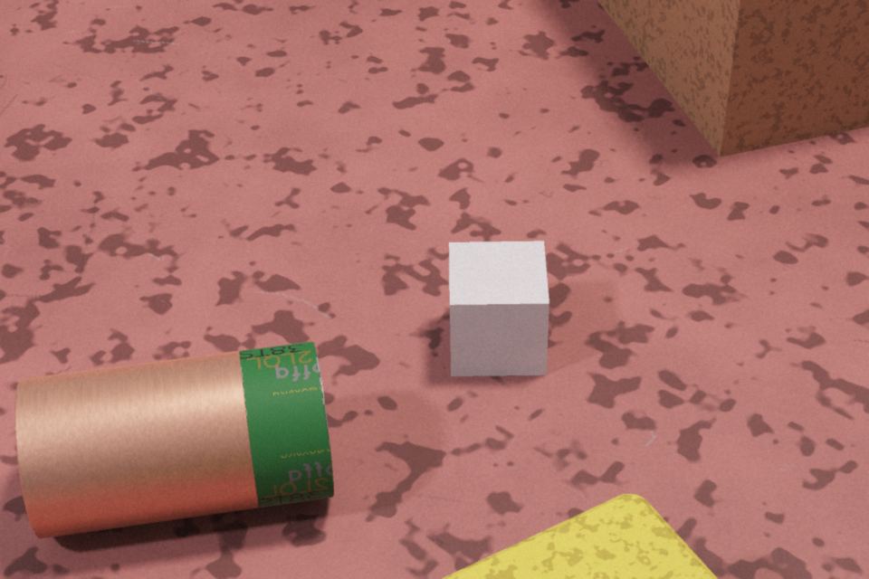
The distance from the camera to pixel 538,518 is 31.8 cm.
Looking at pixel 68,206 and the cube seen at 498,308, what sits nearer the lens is the cube seen at 498,308.
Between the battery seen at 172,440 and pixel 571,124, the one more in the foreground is the battery seen at 172,440.
